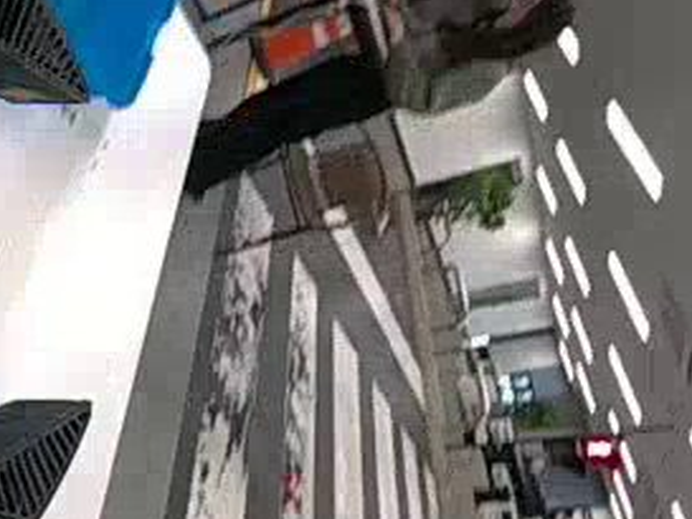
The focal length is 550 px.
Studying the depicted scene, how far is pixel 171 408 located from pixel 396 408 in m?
3.42

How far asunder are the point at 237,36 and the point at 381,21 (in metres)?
0.51

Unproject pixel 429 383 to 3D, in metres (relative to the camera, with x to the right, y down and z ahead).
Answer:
(0.909, 1.384, 6.293)

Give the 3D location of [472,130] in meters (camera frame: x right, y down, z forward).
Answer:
(1.578, -1.642, 7.136)

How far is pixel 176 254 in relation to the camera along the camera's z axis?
6.966 ft

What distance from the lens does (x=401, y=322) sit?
19.420 feet

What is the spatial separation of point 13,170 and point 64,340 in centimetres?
15.3

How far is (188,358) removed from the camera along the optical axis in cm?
203.0

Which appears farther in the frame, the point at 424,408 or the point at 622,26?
the point at 424,408

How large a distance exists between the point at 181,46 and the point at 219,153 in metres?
1.42

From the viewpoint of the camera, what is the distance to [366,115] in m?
2.12

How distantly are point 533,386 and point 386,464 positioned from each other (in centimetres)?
375.9

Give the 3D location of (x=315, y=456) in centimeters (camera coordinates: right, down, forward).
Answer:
(-17.2, 106.6, 298.0)

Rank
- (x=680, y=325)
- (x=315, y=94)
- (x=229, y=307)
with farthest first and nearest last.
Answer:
(x=680, y=325), (x=229, y=307), (x=315, y=94)

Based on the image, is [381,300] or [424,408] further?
[424,408]

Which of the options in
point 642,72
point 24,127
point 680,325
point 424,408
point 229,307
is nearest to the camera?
point 24,127

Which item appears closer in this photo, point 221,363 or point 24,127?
point 24,127

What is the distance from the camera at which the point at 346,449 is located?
3485mm

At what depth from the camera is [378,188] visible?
9.059ft

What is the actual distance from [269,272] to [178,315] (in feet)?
3.28

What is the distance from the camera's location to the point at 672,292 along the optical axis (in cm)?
483.9

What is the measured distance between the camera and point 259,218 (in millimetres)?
3056

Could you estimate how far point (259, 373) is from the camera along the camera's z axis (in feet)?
8.49
